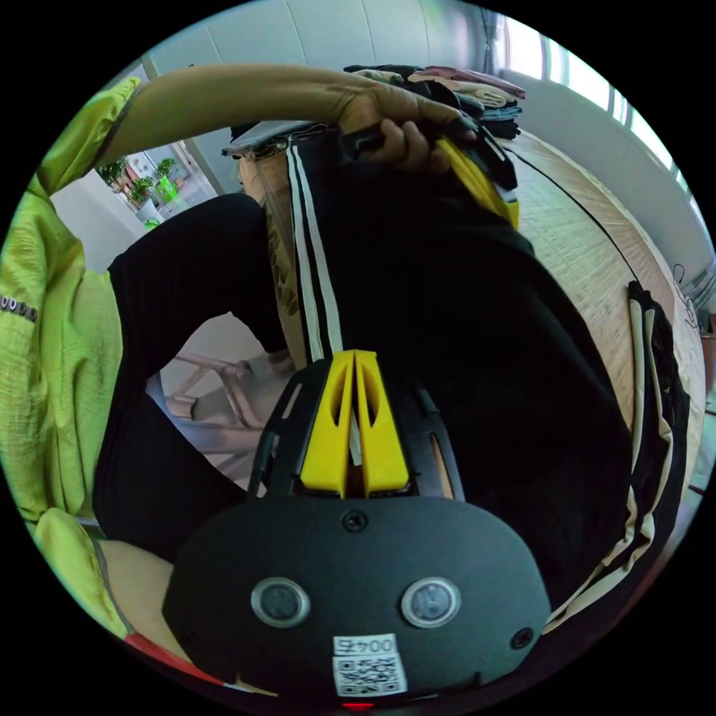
measured depth of the spot at column 327, row 292 (centimetres): 22.0
distance from camera to the spot at column 253, row 350 (centimetres): 105.2
the spot at column 185, row 431 camera distance (centimetres): 46.5
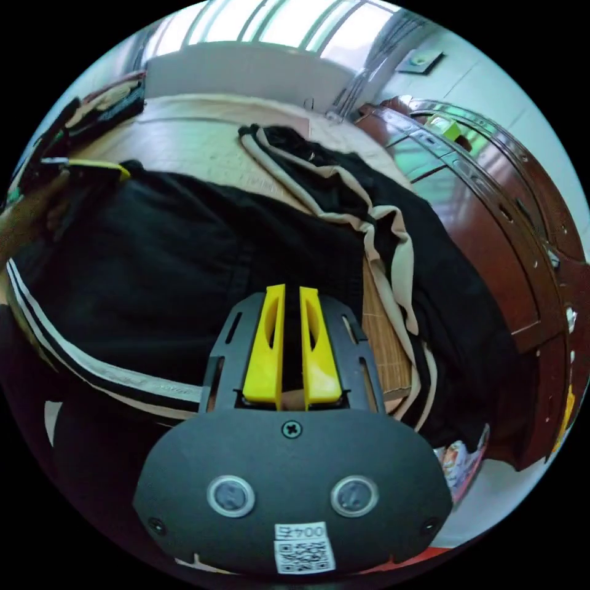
measured depth of the spot at column 228, row 228 (centimetres): 21.4
distance from camera to the spot at column 404, row 286 (centimetres): 26.6
the spot at column 310, row 149 camera distance (centimetres): 45.3
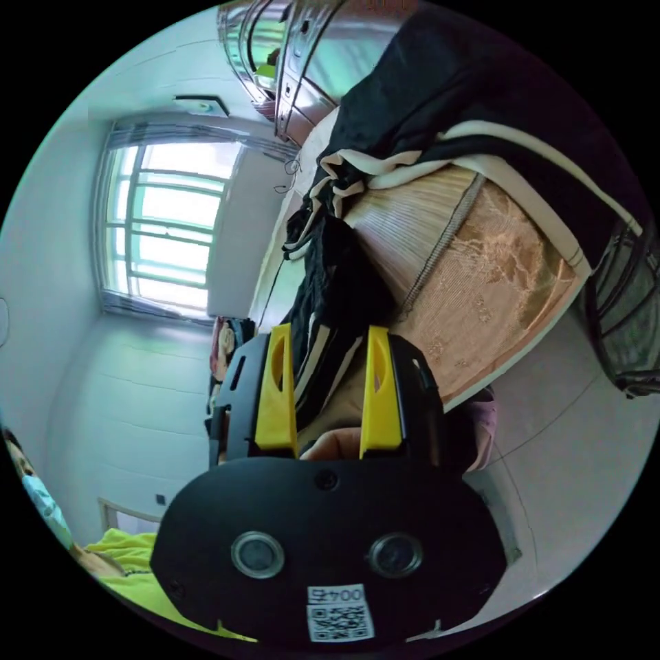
measured depth of the spot at column 225, row 334 (centimetres): 142.6
distance from camera to the spot at column 378, row 195 (centimetres): 28.3
the spot at column 198, row 311 camera distance (centimetres): 307.6
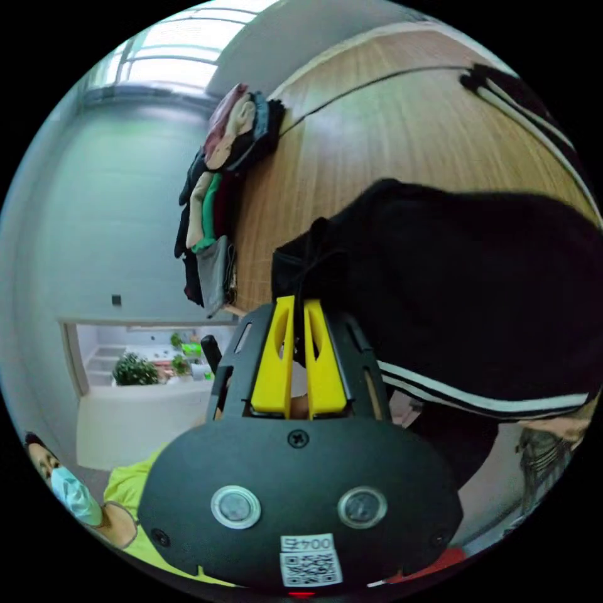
measured depth of the spot at column 245, row 438 (centimetres): 4.4
distance from camera to the spot at column 154, row 235 (centimetres): 161.1
the spot at column 356, row 217 camera distance (centimetres): 33.5
